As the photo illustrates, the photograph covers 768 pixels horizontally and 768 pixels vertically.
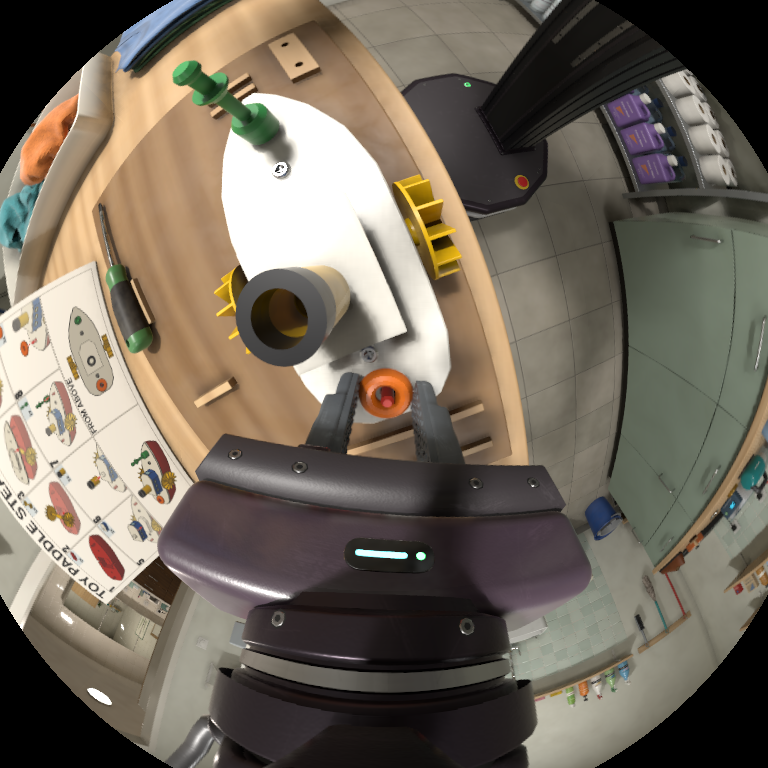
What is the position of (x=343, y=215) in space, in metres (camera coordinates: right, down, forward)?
(-0.016, -0.066, 0.089)

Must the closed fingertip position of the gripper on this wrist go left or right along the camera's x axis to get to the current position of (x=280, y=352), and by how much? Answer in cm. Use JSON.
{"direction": "left", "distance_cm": 3.0}

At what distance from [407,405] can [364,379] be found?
30 mm

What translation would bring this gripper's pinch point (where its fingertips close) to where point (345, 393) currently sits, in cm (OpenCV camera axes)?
(-2.1, 0.1, -3.0)

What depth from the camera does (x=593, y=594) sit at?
45.98 inches

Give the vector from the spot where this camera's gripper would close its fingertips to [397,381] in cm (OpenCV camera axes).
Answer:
(0.7, -0.6, -1.2)

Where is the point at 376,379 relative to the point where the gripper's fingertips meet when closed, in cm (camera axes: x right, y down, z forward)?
(-0.5, -0.7, -1.2)

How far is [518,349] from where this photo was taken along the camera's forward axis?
104.4cm

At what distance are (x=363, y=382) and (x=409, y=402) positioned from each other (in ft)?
0.099

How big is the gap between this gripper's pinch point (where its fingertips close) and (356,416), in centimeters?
2.9

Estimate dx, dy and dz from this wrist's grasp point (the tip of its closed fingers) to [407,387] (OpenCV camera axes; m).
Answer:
(0.013, -0.002, -0.010)

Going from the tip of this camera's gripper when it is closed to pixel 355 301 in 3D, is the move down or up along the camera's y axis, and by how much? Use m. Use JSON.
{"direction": "up", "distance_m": 0.038}

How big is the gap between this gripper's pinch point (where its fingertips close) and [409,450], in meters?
0.111

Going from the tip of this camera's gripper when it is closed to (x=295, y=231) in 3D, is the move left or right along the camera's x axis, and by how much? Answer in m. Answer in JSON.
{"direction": "left", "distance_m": 0.037}

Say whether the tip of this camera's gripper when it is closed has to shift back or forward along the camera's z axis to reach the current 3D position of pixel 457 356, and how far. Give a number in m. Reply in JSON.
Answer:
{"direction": "forward", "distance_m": 0.045}

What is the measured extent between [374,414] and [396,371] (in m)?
0.031

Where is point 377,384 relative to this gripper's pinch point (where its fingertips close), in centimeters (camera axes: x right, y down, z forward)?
(-0.5, -0.4, -1.1)

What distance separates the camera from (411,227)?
128mm

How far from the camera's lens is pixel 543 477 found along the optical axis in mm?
73

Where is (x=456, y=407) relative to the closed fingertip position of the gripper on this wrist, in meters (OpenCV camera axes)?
(0.064, 0.017, 0.066)
